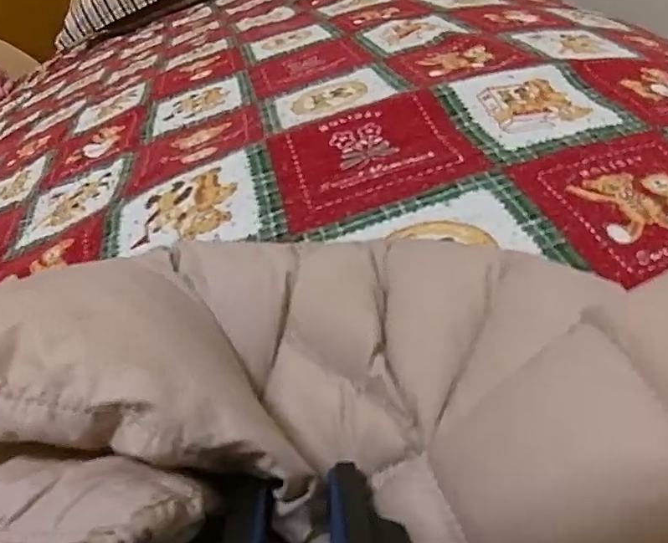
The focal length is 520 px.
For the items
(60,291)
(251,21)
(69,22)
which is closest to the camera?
(60,291)

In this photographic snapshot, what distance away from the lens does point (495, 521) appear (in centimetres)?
8.6

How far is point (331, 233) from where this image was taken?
0.681 ft

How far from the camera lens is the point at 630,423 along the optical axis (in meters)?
0.080

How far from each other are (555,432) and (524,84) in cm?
24.6

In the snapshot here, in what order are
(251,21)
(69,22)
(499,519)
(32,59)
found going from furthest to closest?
(32,59)
(69,22)
(251,21)
(499,519)

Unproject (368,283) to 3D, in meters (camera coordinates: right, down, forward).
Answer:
(0.009, 0.003, 0.138)

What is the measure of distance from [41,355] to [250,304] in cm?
5.8

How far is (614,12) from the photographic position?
121.5 centimetres

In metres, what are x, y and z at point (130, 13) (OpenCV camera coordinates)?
(-0.414, -0.566, 0.938)

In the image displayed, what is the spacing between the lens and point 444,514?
95 mm

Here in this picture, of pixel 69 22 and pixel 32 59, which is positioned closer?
pixel 69 22

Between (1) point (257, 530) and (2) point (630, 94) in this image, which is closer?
(1) point (257, 530)

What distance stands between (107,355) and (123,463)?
2.4cm

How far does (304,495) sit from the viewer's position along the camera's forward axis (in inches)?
4.06

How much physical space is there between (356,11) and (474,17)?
0.149m

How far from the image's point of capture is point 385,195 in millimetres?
219

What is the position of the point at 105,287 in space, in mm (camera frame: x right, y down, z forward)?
(-58, 3, 122)

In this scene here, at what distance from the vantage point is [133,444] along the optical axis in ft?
0.308

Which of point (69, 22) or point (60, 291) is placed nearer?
point (60, 291)

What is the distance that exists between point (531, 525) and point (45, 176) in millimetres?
421

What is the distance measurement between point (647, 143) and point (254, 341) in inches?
8.10

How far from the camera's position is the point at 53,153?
41.4 cm
